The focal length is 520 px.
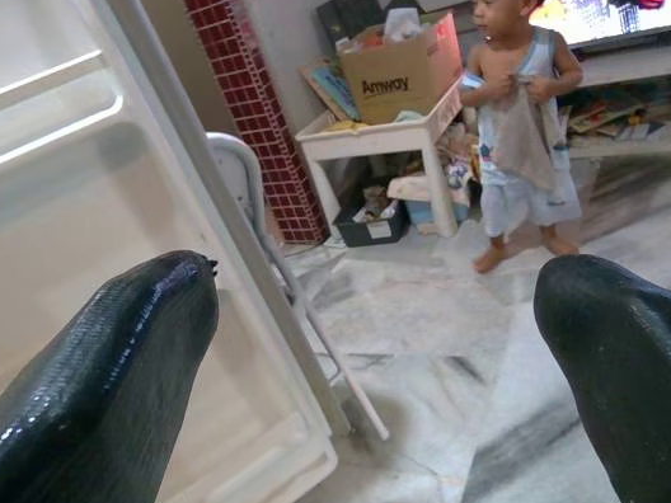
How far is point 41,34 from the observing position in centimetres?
47.6

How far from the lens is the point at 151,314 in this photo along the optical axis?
2.89 inches

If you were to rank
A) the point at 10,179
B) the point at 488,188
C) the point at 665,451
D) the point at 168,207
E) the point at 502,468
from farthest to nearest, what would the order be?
the point at 488,188, the point at 502,468, the point at 168,207, the point at 10,179, the point at 665,451

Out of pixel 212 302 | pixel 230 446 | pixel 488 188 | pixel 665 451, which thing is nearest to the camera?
pixel 665 451

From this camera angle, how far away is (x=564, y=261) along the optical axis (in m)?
0.095

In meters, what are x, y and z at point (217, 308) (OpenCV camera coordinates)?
(-0.024, 0.011, 0.106)

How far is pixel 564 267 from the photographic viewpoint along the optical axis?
93 millimetres

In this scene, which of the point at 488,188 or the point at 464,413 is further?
the point at 488,188

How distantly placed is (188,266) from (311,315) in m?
0.899

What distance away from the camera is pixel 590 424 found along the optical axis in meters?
0.085

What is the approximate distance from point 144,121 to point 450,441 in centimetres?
85.3

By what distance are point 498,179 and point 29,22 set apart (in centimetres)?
108.3

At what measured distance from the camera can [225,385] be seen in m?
0.689

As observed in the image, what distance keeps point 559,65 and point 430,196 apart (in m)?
0.590

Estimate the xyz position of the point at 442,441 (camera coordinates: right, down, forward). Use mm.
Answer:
(216, 383, 1047)

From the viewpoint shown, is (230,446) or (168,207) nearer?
(168,207)

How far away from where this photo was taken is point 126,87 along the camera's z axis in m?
0.470

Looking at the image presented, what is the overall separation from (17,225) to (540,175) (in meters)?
1.109

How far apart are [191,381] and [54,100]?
1.501ft

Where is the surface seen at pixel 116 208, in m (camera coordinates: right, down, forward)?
(-0.232, -0.045, 0.556)

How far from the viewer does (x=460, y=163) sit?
1.611m

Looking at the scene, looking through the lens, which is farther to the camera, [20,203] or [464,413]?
[464,413]

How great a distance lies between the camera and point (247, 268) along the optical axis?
0.612 meters
